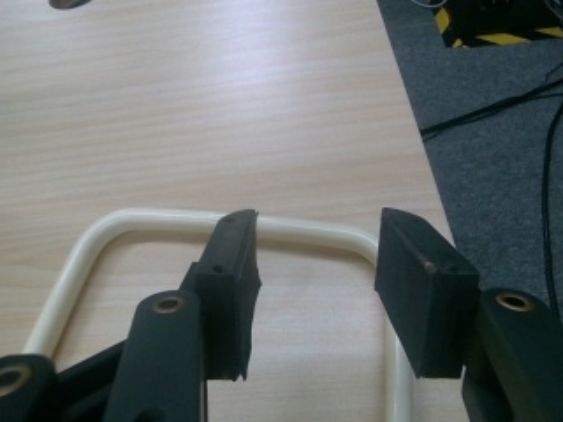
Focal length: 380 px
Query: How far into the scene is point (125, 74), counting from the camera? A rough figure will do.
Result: In camera coordinates, point (125, 74) has a depth of 11 inches.
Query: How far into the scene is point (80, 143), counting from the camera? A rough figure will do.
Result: In camera coordinates, point (80, 143) has a depth of 10 inches.
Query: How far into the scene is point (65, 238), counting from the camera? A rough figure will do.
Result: In camera coordinates, point (65, 238) has a depth of 8 inches.
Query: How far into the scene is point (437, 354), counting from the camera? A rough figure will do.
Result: In camera coordinates, point (437, 354) has a depth of 3 inches.
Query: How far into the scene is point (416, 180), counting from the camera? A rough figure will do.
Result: In camera coordinates, point (416, 180) has a depth of 8 inches.
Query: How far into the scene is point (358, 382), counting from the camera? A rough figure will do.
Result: In camera coordinates, point (358, 382) has a depth of 6 inches.
